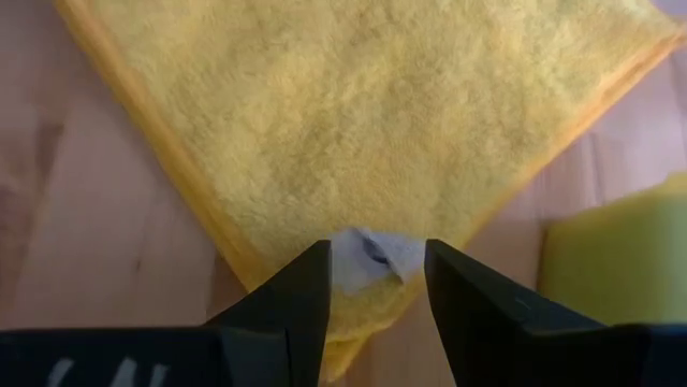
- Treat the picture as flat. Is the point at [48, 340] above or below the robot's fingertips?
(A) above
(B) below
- B
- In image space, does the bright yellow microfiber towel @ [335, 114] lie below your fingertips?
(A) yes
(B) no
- B
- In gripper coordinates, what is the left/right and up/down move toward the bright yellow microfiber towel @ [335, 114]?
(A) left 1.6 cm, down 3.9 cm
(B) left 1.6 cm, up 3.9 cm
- B
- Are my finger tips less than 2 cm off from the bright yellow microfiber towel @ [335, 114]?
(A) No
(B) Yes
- A
